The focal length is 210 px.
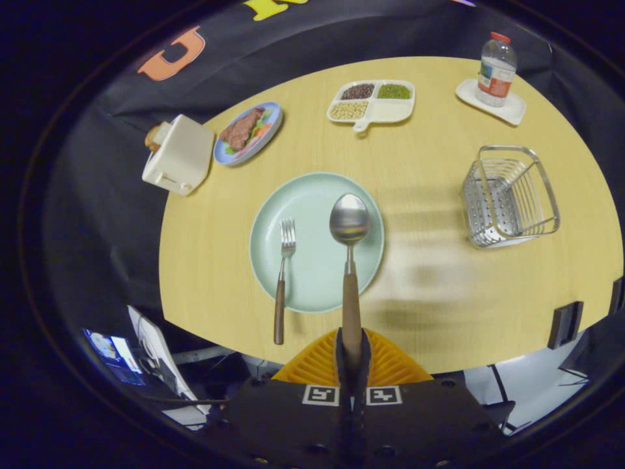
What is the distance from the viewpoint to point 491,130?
20.5 centimetres

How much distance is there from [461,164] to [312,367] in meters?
0.315

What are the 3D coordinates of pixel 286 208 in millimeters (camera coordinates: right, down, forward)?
(-41, -45, 325)

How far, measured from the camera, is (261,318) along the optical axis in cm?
31.4

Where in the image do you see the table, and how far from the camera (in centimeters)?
[211, 260], 40.5 centimeters

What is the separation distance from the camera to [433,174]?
0.791 feet

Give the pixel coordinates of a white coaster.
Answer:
[513,111]

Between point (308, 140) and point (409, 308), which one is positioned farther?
point (308, 140)

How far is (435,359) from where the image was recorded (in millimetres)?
182

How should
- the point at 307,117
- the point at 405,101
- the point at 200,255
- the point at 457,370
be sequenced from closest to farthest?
the point at 457,370 → the point at 405,101 → the point at 307,117 → the point at 200,255

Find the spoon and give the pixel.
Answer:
[349,224]

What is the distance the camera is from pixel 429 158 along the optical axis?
9.80 inches

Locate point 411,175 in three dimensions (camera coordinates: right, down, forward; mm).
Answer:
(133, -96, 256)

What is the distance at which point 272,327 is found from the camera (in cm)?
30.1

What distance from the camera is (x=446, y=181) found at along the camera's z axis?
0.755 feet

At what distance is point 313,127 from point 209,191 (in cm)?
30.2

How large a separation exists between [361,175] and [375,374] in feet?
0.929

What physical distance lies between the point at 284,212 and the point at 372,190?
13.8cm

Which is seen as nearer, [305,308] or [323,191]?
[305,308]

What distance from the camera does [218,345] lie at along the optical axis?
1.092 metres

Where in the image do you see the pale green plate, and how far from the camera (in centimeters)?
[316,196], 30.8 centimeters
